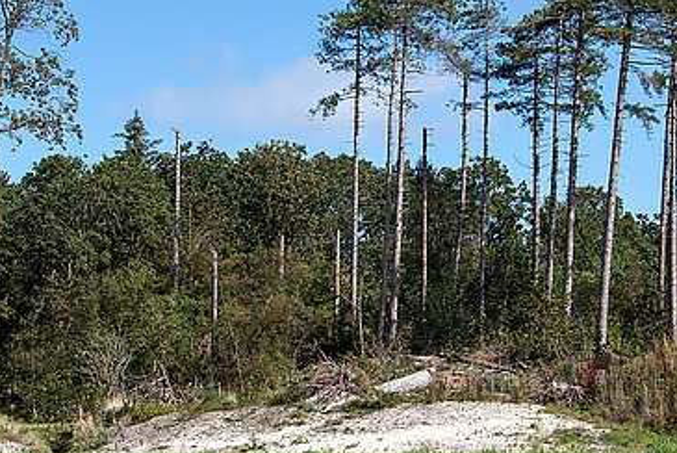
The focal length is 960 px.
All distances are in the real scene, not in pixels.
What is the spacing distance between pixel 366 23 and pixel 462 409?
20.8 m

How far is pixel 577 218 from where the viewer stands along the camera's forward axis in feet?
190

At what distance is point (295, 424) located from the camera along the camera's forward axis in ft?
81.8

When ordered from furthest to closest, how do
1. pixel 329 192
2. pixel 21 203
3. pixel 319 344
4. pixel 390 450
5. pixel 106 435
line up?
pixel 329 192 → pixel 21 203 → pixel 319 344 → pixel 106 435 → pixel 390 450

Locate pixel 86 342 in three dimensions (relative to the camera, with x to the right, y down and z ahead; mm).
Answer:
(-8842, 4092, 34065)

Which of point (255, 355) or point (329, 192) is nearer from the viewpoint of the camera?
point (255, 355)

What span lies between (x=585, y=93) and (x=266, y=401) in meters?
19.5

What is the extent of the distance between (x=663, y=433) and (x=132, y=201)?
130 ft

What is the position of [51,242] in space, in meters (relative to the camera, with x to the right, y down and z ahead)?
(-15.60, 0.90, 53.17)

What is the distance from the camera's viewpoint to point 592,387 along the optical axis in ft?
77.0

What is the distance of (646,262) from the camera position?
66.7m

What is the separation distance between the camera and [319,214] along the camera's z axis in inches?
3074

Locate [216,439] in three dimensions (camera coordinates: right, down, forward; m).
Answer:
(-3.12, 5.43, 24.43)

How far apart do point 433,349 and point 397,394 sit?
49.7ft

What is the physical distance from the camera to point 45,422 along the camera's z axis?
34.5 metres

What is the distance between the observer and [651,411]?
67.9ft

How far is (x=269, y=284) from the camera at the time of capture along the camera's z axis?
43.5 meters

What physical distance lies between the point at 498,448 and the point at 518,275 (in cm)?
2647

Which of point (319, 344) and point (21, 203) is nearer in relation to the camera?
point (319, 344)

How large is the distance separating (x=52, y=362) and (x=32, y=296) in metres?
19.3

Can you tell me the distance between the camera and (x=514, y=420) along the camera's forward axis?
21623 millimetres

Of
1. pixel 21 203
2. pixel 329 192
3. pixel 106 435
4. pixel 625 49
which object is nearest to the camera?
pixel 106 435

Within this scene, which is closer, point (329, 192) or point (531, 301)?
point (531, 301)
